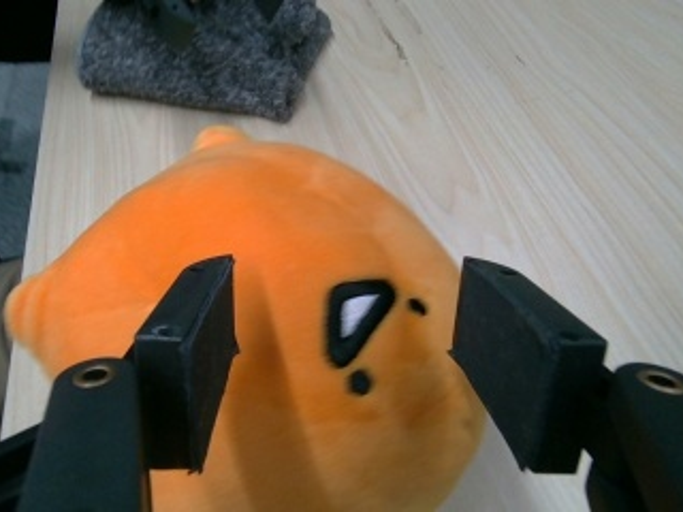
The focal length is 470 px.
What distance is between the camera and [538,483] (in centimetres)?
19.0

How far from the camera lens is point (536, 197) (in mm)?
276

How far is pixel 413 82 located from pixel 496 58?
0.07 meters

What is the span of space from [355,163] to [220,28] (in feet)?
0.43

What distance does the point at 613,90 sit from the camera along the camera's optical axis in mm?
333

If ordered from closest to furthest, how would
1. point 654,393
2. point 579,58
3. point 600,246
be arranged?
1. point 654,393
2. point 600,246
3. point 579,58

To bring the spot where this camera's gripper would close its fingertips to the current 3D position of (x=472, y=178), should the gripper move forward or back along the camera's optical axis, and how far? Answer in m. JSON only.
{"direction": "forward", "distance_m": 0.171}

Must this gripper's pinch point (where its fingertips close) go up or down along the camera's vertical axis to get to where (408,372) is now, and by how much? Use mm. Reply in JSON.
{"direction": "down", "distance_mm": 22}

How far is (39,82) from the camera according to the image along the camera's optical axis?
1.38m

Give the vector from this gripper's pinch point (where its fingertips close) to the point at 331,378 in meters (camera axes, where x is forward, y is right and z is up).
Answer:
(-0.004, -0.001, -0.022)

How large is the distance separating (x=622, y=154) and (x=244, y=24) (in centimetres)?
25.7

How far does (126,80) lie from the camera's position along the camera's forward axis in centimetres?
29.9

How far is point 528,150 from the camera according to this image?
29.8 centimetres

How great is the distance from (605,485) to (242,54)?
29.9 cm

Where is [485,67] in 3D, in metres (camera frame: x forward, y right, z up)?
(0.346, 0.104, 0.137)

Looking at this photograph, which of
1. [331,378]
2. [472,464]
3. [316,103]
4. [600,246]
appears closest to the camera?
[331,378]

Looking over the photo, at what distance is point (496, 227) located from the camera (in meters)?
0.26

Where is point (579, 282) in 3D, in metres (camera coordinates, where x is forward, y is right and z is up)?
(0.244, 0.119, -0.013)

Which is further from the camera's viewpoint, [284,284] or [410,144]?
[410,144]

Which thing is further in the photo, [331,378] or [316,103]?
[316,103]

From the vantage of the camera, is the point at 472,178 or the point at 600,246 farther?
the point at 472,178

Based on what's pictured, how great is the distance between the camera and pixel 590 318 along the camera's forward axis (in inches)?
9.15

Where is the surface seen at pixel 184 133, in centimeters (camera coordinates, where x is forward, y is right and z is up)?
(29.9, -10.4, 8.1)

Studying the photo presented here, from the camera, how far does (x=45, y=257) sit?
0.24m

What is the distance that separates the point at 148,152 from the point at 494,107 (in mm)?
230

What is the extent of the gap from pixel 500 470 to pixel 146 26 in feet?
1.09

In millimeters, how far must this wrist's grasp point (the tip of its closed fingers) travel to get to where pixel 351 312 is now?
8
